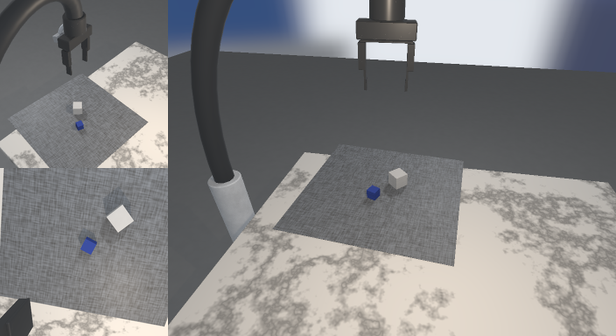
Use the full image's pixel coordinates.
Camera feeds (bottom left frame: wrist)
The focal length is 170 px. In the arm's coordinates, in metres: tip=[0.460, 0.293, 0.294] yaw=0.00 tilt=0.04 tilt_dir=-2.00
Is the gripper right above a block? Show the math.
Block: at (88, 245)
Going straight down, the gripper lands at: (104, 232)
Gap right in the picture ≈ -0.034 m
Gap up in the picture ≈ -0.025 m
Picture right, in the arm's axes = (cos(yaw), sin(yaw)) = (cos(0.00), sin(0.00)) = (1.000, 0.000)
Picture up, in the arm's axes = (-sin(yaw), cos(yaw)) = (0.000, 1.000)
Move = gap right × picture right + gap up × picture up = -0.034 × (1.000, 0.000) + (-0.025) × (0.000, 1.000) = (-0.034, -0.025) m
Goal = tip + move = (0.460, 0.293) + (-0.034, -0.025) = (0.426, 0.268) m
Length of the move = √((-0.034)² + (-0.025)²) = 0.042 m
Lined up (within 0.02 m)? 0.042 ≥ 0.02, so no
